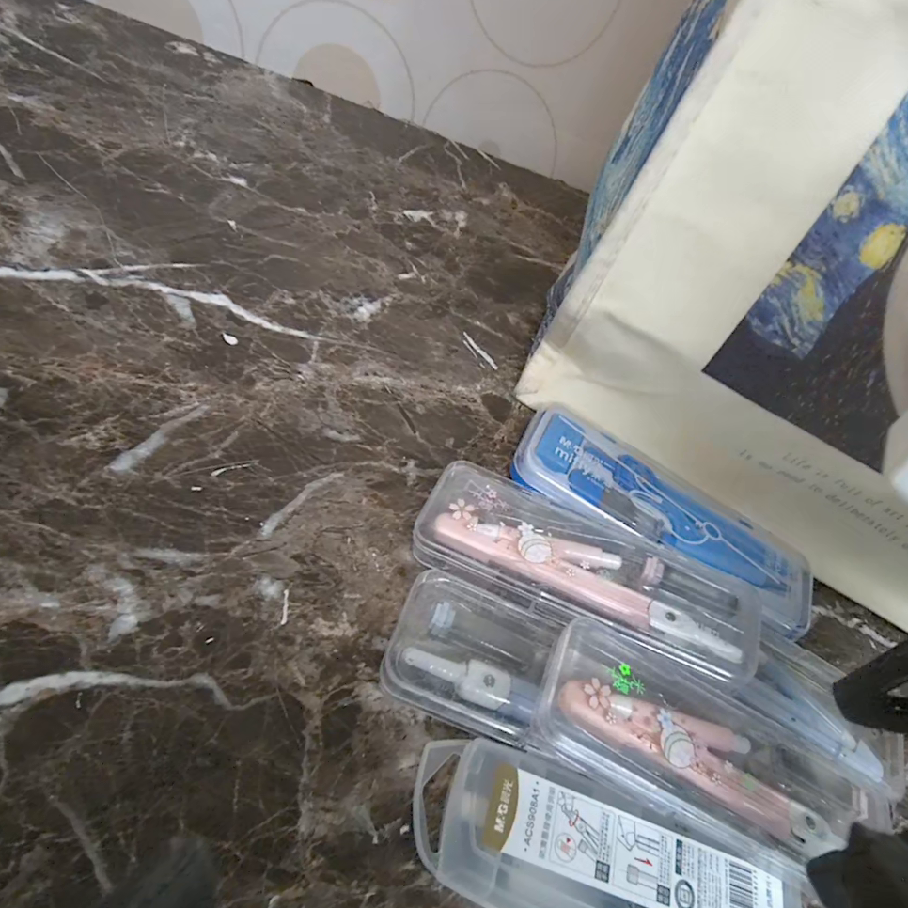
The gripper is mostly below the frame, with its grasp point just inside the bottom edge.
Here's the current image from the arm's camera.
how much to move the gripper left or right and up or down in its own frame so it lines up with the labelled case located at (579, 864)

right: 1.6 cm and down: 9.0 cm

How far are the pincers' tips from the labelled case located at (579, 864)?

approx. 11.3 cm

